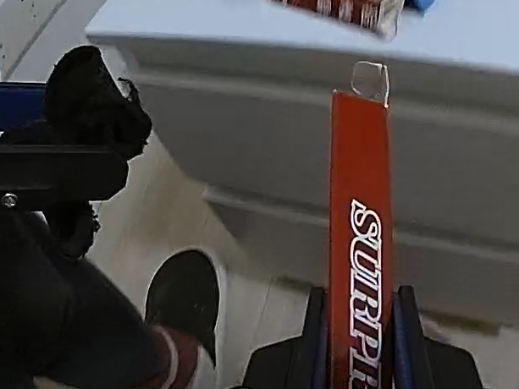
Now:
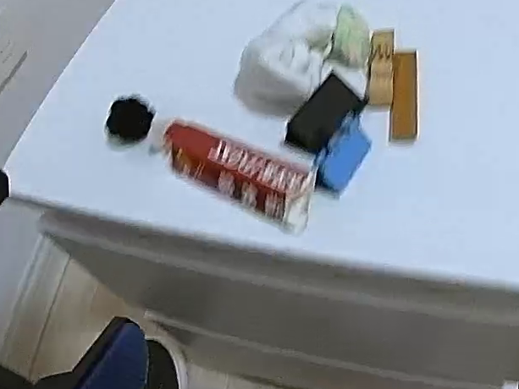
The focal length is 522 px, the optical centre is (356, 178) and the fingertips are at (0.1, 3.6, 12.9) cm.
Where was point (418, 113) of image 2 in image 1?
out of view
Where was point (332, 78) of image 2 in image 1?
out of view
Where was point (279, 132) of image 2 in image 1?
out of view
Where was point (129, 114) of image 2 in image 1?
out of view
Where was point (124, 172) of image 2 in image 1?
[224, 6]
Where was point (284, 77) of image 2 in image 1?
out of view
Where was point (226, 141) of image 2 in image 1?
out of view
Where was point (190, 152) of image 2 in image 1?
out of view
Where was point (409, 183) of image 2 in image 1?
[481, 8]
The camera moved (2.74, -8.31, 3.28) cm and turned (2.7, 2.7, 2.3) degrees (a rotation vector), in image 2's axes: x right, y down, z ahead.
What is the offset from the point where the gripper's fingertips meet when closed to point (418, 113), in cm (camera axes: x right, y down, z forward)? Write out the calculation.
Match in image 1: out of view, so can't triangulate
Estimated depth: about 25.9 cm
Right of the camera = (x - centre x) * depth / focal length = (418 - 356) * 25.9 / 522 = 3.1 cm
Down from the camera = (y - centre y) * depth / focal length = (113 - 178) * 25.9 / 522 = -3.2 cm
Offset = (right, down, depth) - fingertips = (3.1, -3.2, 25.9) - (0.1, 3.6, 12.9) = (3.0, -6.8, 13.0) cm
Is that point where the fingertips would close? no
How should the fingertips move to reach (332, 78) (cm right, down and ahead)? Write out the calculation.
Match in image 1: out of view, so can't triangulate
Estimated depth: about 25.9 cm
Right of the camera = (x - centre x) * depth / focal length = (332 - 356) * 25.9 / 522 = -1.2 cm
Down from the camera = (y - centre y) * depth / focal length = (78 - 178) * 25.9 / 522 = -5.0 cm
Offset = (right, down, depth) - fingertips = (-1.2, -5.0, 25.9) - (0.1, 3.6, 12.9) = (-1.3, -8.6, 13.0) cm
Is that point where the fingertips would close? no
